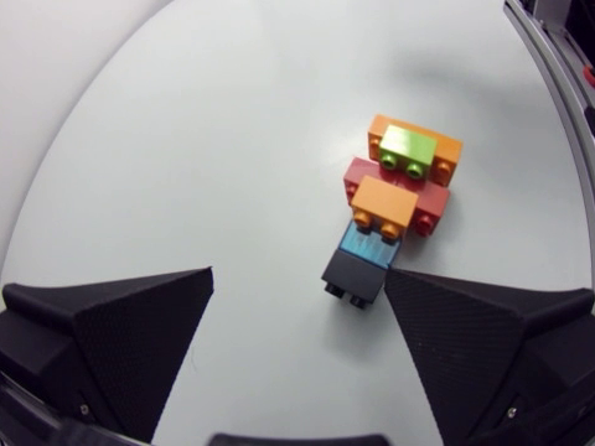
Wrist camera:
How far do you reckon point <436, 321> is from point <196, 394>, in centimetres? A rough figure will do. As the crow flies, point <436, 321> to point <196, 394> is 19 centimeters.
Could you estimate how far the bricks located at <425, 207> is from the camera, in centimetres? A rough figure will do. The bricks located at <425, 207> is at a depth of 15 centimeters.
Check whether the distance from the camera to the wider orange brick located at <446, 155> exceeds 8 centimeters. Yes
